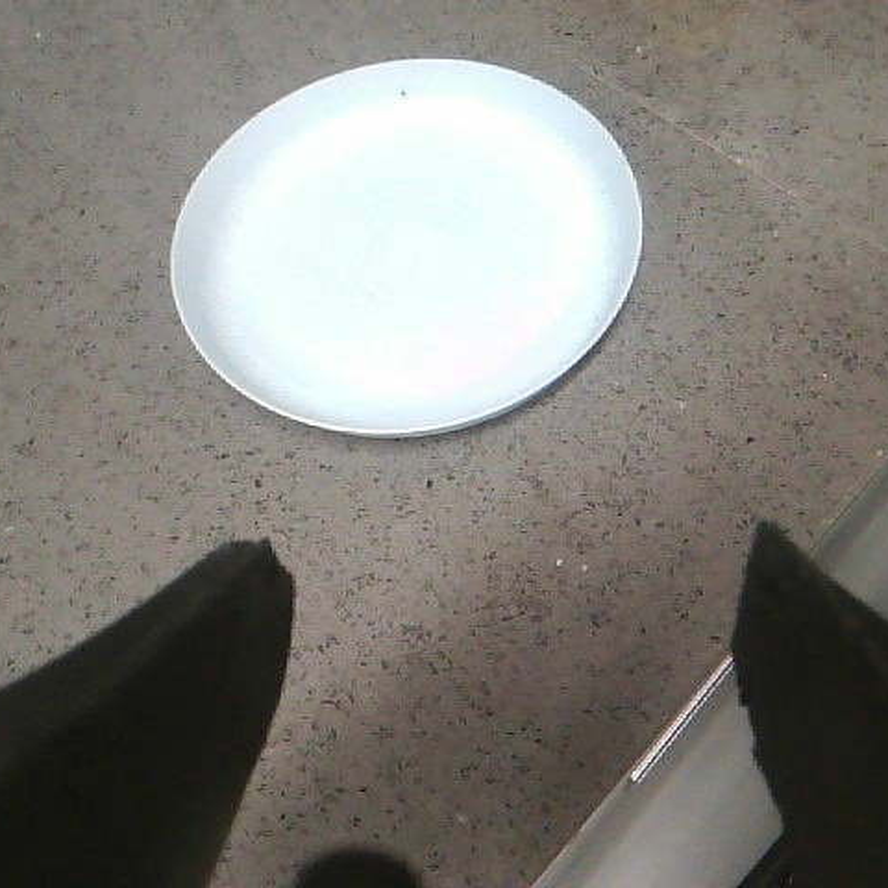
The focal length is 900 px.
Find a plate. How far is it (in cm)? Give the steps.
Position in the image: (407, 245)
Opposite edges: (172, 247), (639, 247)
Size in pixels = 639 − 172 = 467 px
Real size ≈ 18.2 cm
Depth = focal length × real size / size in pixels = 900 × 18.2 / 467 = 35.1 cm
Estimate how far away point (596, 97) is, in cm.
41.0
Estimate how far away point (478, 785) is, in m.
0.274
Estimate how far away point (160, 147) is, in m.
0.413
